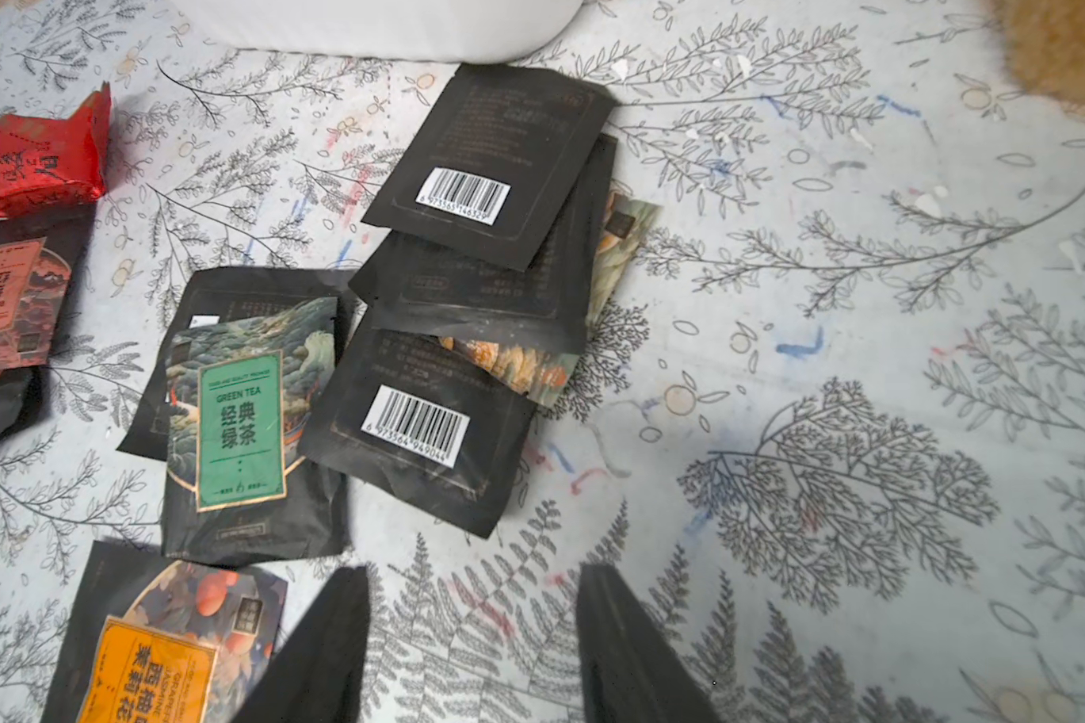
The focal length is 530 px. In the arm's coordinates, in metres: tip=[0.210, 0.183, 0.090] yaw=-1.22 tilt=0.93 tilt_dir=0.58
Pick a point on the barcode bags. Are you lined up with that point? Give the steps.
Barcode bags: at (465, 194)
Spot straight below the gripper: (549, 580)
Gap right in the image: about -0.022 m
Gap up in the image: about 0.122 m
Image right, in the arm's axes = (cos(yaw), sin(yaw)) = (cos(-1.22), sin(-1.22)) = (0.344, -0.939)
Image up, in the arm's axes = (-sin(yaw), cos(yaw)) = (0.939, 0.344)
Move = gap right * image right + gap up * image up = -0.022 * (0.344, -0.939) + 0.122 * (0.939, 0.344) = (0.107, 0.063) m
New position = tip + move = (0.210, 0.183) + (0.107, 0.063) = (0.317, 0.246) m
Length of the move = sqrt(0.107^2 + 0.063^2) = 0.124 m
Lined up (within 0.02 m)? 0.124 >= 0.02, so no
